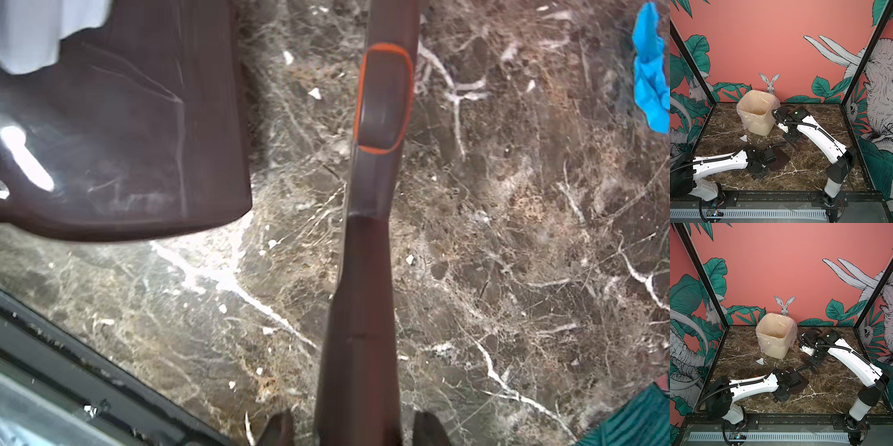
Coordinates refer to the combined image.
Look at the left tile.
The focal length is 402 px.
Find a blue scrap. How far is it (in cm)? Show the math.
Position in the image: (651, 72)
Edge pixels: (637, 15), (662, 132)
Apparent size = √((662 - 637)² + (132 - 15)²) = 120 px
True size ≈ 8.6 cm
Depth = focal length × true size / apparent size = 402 × 8.6 / 120 = 28.8 cm
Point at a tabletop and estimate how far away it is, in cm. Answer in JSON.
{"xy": [493, 269], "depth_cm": 35.6}
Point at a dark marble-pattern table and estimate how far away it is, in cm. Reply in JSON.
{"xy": [554, 218], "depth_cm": 34.8}
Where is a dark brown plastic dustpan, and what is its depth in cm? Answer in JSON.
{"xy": [127, 114], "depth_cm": 22.8}
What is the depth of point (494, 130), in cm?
31.2
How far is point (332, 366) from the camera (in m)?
0.099
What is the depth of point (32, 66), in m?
0.199
